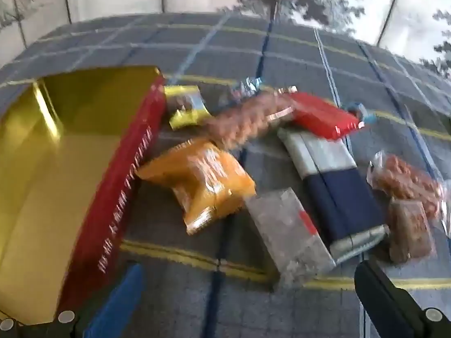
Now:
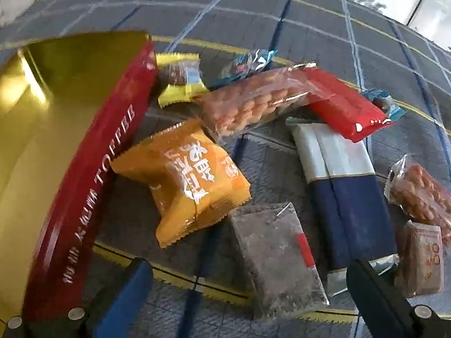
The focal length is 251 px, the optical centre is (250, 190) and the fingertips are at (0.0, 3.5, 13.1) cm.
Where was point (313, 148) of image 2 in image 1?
[303, 151]
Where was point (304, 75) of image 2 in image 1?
[288, 96]
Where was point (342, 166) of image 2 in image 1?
[328, 163]
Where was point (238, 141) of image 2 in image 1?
[241, 153]
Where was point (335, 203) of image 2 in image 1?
[327, 191]
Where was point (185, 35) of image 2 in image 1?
[183, 72]
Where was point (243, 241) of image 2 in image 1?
[257, 220]
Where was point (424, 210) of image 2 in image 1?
[405, 191]
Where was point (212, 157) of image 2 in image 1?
[223, 160]
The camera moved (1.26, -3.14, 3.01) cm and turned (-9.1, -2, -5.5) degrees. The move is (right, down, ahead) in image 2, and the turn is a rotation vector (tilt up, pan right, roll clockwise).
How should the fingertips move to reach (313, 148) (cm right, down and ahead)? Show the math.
In image 1: (303, 151)
Lens distortion: small
With the camera's turn undone = (303, 151) rotated by (9.1, 2, 5.5) degrees = (320, 114)
Disparity in y = 114 - 148 = -34 px
Pixels from centre = 114 - 190 = -76 px
Depth = (focal length * move down - pixels from centre * move ahead) / disparity = (251 * (-3.14) - (-76) * 3.01) / (-34) = (-788.14 - (-228.76)) / (-34) = -559.38 / (-34) = 16.5 cm
Right of the camera ~ 4.3 cm
Down from the camera ~ -2.8 cm
Offset = (right, down, depth) - fingertips = (4.3, -2.8, 16.5) - (0.0, 3.5, 13.1) = (4.3, -6.3, 3.4) cm
Would the fingertips close on that exact spot? no
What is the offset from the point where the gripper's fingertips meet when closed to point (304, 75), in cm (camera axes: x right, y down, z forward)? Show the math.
In image 1: (288, 96)
Lens distortion: too large to triangulate
Depth ~ 20.1 cm
Right of the camera ~ 4.8 cm
Down from the camera ~ -10.1 cm
Offset = (right, down, depth) - fingertips = (4.8, -10.1, 20.1) - (0.0, 3.5, 13.1) = (4.8, -13.6, 7.0) cm
Would the fingertips close on that exact spot? no
